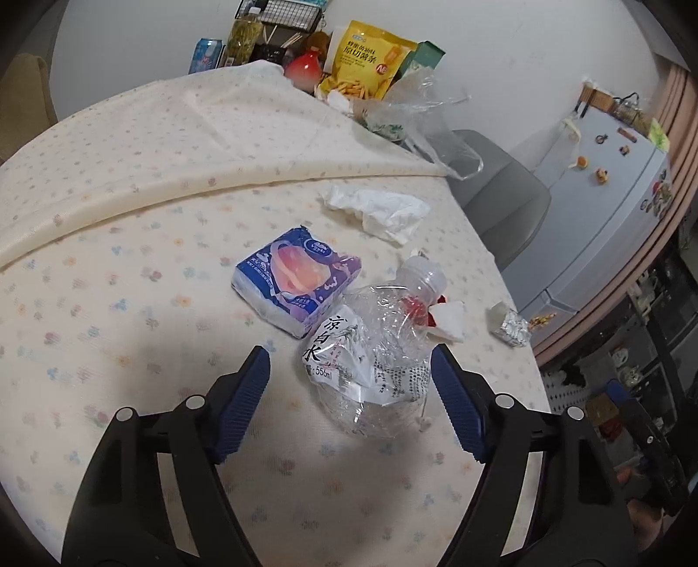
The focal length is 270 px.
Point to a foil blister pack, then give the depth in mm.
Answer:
[510,327], 220 mm

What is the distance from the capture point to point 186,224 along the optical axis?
0.160m

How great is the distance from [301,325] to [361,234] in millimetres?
129

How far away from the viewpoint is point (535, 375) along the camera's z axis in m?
0.222

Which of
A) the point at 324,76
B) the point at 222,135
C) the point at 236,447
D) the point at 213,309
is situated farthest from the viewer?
the point at 324,76

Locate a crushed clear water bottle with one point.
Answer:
[370, 362]

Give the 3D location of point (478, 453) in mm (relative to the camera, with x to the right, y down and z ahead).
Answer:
(39, 53, 61)

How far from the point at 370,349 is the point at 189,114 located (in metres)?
0.366

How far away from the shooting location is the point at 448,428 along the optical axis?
0.144m

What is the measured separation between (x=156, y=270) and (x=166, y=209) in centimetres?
5.9

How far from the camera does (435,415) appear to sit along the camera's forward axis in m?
0.147

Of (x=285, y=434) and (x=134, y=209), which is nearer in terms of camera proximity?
(x=285, y=434)

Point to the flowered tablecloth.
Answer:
[108, 313]

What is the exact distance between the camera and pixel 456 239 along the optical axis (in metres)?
0.340

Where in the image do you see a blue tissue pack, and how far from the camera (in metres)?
(297, 278), 0.151 metres

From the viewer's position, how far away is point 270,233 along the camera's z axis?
19.2 cm

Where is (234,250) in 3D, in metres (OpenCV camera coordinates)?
(-0.076, -0.019, 0.167)

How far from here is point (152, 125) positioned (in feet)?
0.732

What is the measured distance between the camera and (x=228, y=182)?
19.4 cm

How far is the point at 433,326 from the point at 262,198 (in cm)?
17.1

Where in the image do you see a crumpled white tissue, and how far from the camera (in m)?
(379, 210), 0.221 m

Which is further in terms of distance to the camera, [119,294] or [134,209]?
[134,209]
